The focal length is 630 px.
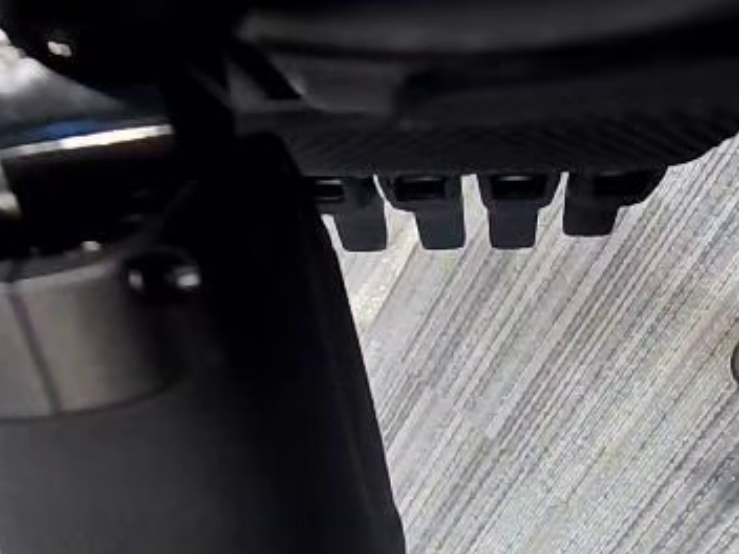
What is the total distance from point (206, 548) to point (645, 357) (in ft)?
1.74

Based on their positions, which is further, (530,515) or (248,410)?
(530,515)

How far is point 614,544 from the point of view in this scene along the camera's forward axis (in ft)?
1.73

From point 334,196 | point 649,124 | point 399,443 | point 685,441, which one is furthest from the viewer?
point 399,443

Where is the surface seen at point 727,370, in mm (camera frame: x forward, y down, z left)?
(492, 77, -297)

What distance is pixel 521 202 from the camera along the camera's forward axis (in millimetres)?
169

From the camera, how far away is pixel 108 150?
6.5 centimetres

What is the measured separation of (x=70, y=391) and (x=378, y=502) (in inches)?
1.70

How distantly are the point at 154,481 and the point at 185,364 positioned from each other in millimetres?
13

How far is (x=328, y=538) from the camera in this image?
7.7 cm

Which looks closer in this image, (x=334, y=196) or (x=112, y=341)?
(x=112, y=341)

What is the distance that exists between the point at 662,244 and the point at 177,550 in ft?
1.78

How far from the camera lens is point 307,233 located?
78 mm

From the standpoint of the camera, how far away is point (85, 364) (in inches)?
2.54

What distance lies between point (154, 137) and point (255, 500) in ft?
0.13

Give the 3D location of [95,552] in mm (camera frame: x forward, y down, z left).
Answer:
(70, 30, 29)

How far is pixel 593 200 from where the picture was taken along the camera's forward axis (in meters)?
0.15

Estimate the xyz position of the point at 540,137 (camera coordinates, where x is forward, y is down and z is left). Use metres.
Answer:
(0.068, -0.015, -0.018)

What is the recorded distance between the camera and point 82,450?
0.07 metres

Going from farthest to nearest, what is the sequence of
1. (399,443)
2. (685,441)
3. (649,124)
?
(399,443) → (685,441) → (649,124)

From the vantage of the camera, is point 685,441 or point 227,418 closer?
point 227,418

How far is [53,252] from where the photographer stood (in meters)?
0.07
